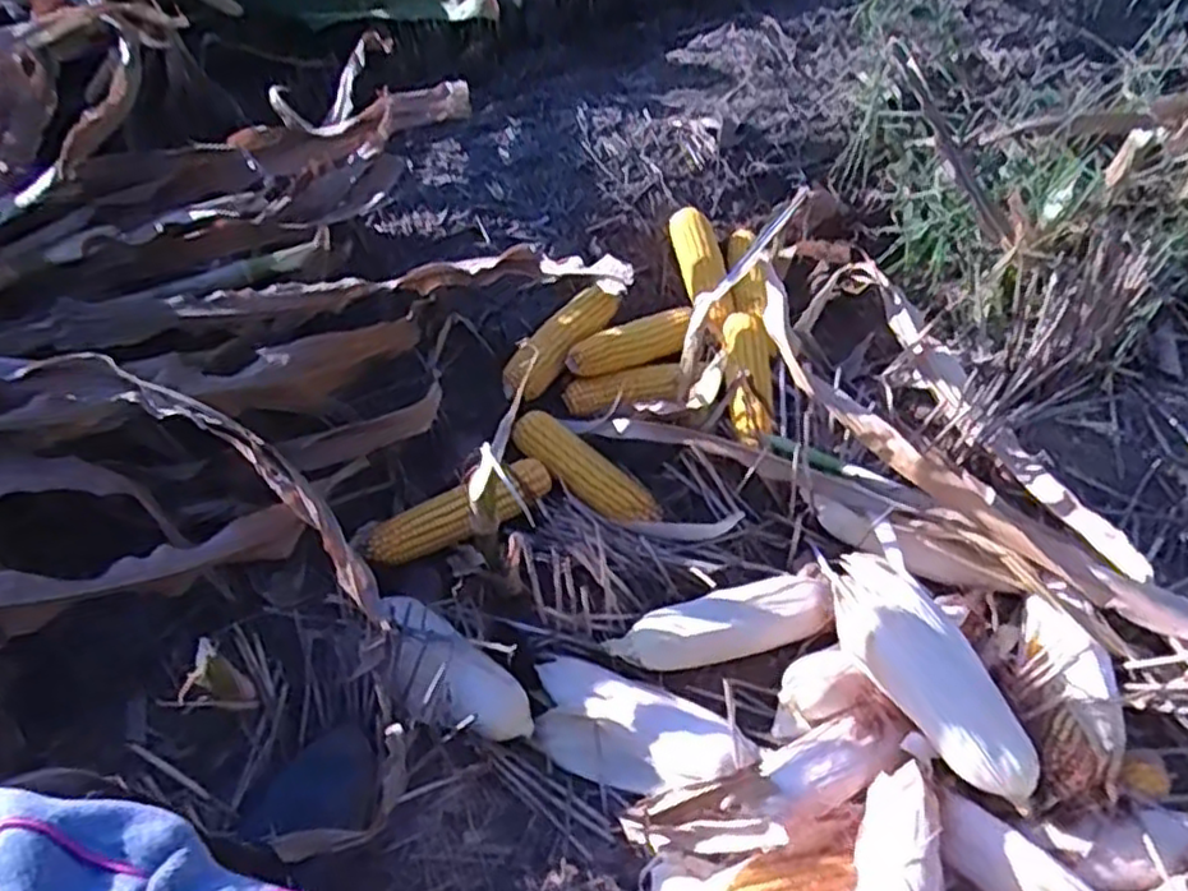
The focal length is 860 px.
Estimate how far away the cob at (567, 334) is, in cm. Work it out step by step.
Opposite edges: (605, 291), (506, 395)
Physical size ≈ 16.8 cm
Apparent size = √((605 − 506)² + (395 − 291)²) = 144 px
Depth = focal length × physical size ÷ apparent size = 860 × 16.8 ÷ 144 = 100.3 cm
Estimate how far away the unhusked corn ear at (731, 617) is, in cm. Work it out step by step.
Opposite edges: (606, 652), (830, 590)
Physical size ≈ 21.7 cm
Apparent size = √((830 − 606)² + (652 − 590)²) = 232 px
Depth = focal length × physical size ÷ apparent size = 860 × 21.7 ÷ 232 = 80.4 cm
